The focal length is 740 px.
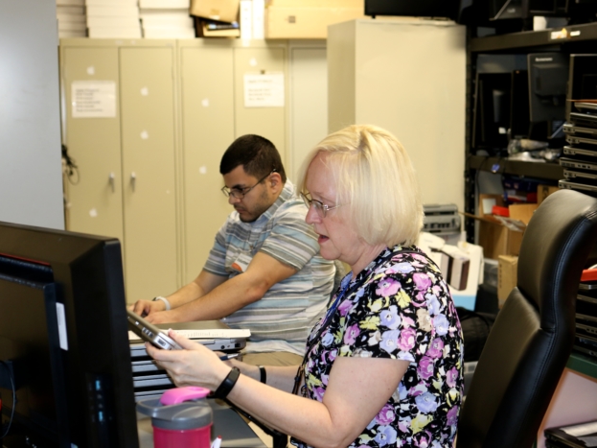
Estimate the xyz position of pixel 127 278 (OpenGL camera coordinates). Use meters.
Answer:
(-1.10, -0.35, -4.76)

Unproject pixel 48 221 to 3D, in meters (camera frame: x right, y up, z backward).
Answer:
(-0.68, 0.01, -2.01)

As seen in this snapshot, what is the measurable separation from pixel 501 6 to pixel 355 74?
0.74 metres

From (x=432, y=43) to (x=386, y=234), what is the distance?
256 cm

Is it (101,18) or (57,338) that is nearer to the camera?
(57,338)

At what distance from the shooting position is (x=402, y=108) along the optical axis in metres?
3.69

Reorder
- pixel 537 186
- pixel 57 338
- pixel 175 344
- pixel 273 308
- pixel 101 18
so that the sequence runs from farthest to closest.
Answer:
pixel 101 18
pixel 537 186
pixel 273 308
pixel 175 344
pixel 57 338

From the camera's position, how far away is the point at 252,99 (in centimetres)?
479

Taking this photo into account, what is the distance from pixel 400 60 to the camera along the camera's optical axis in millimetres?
3650

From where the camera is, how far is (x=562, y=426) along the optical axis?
225cm

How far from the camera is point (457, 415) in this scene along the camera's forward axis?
4.37ft

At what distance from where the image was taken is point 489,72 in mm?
3747

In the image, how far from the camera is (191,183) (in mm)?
4801

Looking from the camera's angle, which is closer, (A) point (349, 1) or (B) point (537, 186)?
(B) point (537, 186)

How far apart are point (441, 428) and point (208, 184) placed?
3658 mm

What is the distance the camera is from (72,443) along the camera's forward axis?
90 centimetres

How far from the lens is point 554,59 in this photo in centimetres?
313

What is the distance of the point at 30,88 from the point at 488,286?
7.69 feet

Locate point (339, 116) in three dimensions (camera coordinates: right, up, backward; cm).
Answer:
(22, 56, -386)

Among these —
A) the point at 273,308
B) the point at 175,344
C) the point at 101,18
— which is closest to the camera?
the point at 175,344

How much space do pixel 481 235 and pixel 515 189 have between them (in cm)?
35

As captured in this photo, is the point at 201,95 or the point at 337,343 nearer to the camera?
the point at 337,343

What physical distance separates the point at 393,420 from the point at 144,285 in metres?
3.74
